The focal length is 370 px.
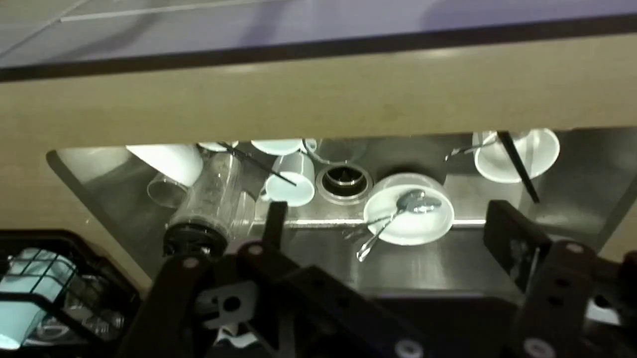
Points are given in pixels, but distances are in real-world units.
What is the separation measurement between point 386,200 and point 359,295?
0.62 metres

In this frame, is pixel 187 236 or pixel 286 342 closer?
pixel 286 342

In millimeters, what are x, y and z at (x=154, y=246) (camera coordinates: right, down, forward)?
(-311, 125, 681)

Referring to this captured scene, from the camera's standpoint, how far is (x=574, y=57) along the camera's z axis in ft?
1.05

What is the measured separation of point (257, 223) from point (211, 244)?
262 millimetres

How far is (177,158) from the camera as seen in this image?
532 millimetres

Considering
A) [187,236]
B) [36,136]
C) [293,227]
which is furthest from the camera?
[293,227]

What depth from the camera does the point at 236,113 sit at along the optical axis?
398 millimetres

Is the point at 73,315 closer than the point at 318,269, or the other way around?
the point at 318,269

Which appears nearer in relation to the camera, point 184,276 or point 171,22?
point 184,276

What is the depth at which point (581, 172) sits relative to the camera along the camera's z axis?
533 millimetres

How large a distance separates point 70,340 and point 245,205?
401mm

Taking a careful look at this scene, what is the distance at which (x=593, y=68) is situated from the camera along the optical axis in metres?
0.33

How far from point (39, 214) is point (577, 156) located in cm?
82.4

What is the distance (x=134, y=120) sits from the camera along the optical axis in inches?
16.50

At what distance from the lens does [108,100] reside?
1.321ft

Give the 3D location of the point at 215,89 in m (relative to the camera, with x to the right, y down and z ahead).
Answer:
(-0.109, -0.095, 0.379)

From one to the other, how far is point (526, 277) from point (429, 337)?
7.7cm

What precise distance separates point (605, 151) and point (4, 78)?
2.449ft

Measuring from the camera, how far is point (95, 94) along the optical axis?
399 mm

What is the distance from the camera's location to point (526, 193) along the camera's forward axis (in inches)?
24.66

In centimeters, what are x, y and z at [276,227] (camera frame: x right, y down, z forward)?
(-1.6, 1.7, 13.3)

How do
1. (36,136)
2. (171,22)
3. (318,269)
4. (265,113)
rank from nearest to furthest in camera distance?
(318,269) → (265,113) → (36,136) → (171,22)
